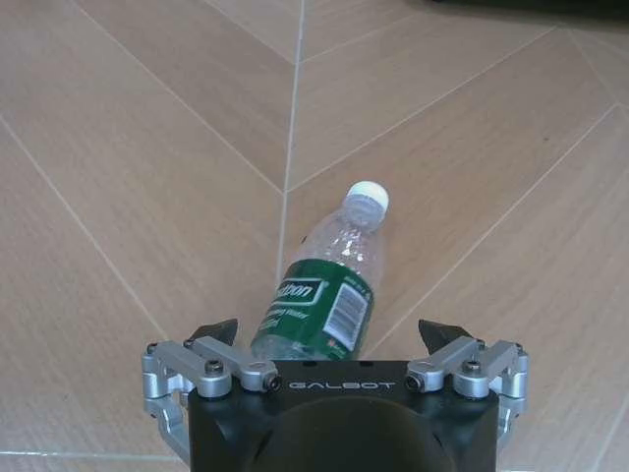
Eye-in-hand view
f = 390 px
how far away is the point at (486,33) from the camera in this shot Somewhere near 53.1cm.
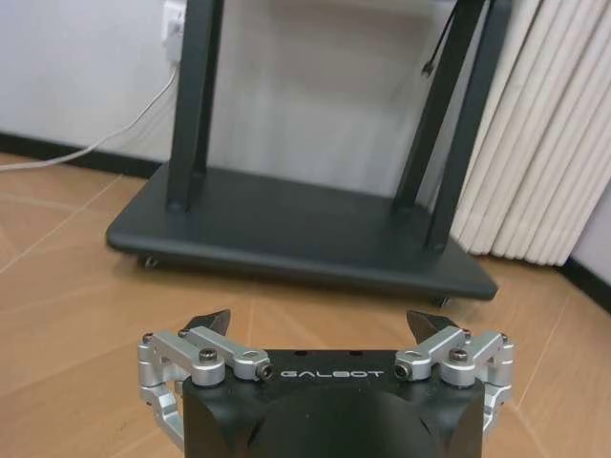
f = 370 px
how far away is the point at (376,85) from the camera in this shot Somewhere near 95.4cm.
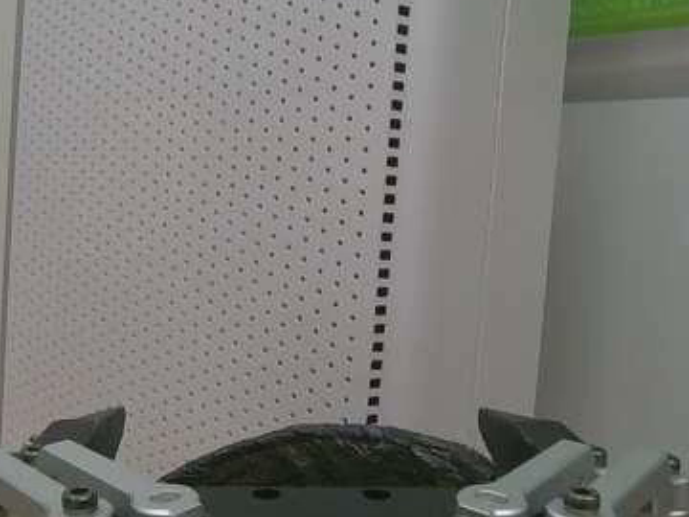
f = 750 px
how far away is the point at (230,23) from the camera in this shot Somewhere near 65.3cm.
